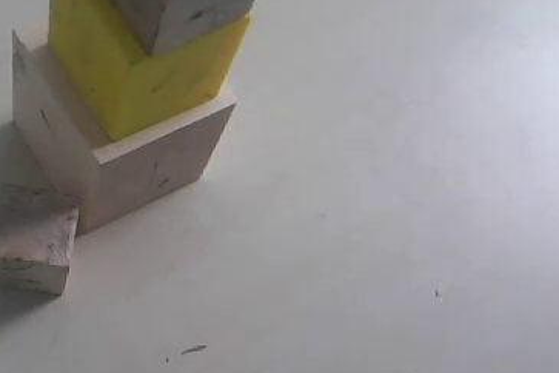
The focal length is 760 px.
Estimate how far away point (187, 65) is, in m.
0.32
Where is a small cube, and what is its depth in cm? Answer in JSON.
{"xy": [33, 238], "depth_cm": 35.9}
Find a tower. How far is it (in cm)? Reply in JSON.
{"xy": [127, 111], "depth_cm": 32.6}
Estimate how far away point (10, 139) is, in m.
0.42
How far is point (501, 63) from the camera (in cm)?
52.4
